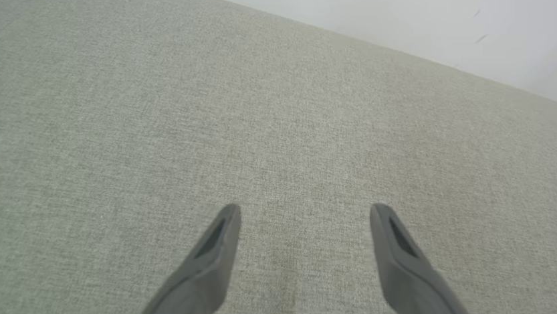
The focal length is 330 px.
In camera coordinates, the point at column 442, row 114 has a depth of 293 millimetres.
The camera sees the point at column 503, row 209 at a depth of 225 millimetres.
The point at column 529, row 37 has a depth from the camera of 530 millimetres.
The actual distance between the point at column 529, row 37 and the point at column 192, row 17 is close to 555 millimetres.
For the point at column 192, row 17 versus the point at column 491, row 298, closer to the camera is the point at column 491, row 298.
